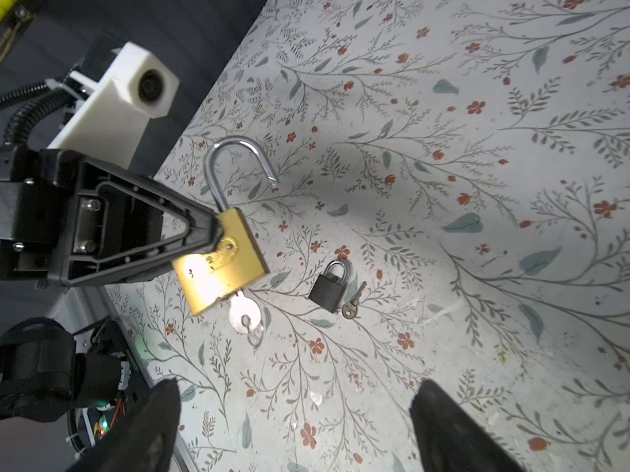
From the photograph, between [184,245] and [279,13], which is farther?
[279,13]

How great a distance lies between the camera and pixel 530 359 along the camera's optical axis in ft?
0.764

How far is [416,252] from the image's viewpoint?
0.976ft

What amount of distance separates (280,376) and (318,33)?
1.625 ft

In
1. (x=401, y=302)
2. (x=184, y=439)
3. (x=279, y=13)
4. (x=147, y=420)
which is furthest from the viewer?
(x=279, y=13)

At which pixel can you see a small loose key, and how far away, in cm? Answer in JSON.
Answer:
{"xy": [352, 305], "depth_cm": 30.8}

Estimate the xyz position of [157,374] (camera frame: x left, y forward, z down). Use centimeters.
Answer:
(21.5, 39.7, 17.6)

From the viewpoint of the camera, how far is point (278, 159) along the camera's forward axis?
43.4 centimetres

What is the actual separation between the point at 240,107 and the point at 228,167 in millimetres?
119

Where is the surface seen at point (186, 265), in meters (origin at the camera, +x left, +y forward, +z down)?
(0.071, 0.161, 0.015)

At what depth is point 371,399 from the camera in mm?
271

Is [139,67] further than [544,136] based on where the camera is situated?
No

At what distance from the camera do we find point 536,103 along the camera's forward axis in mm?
295

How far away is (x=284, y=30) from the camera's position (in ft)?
1.791

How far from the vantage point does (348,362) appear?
0.291 meters

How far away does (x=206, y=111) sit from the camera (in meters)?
0.578

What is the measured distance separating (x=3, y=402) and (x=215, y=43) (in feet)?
2.170

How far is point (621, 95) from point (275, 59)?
1.526ft
